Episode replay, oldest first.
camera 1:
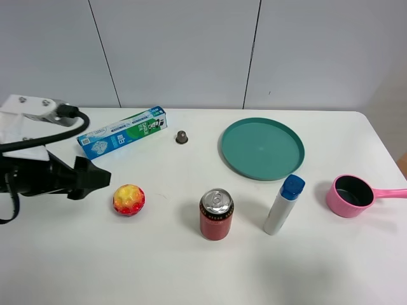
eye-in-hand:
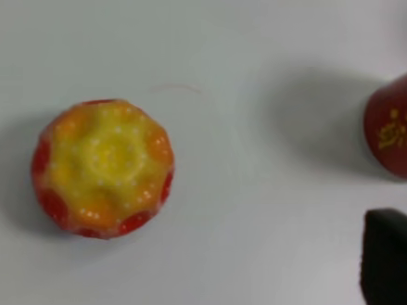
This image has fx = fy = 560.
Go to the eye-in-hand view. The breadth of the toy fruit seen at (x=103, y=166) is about 6.7cm.
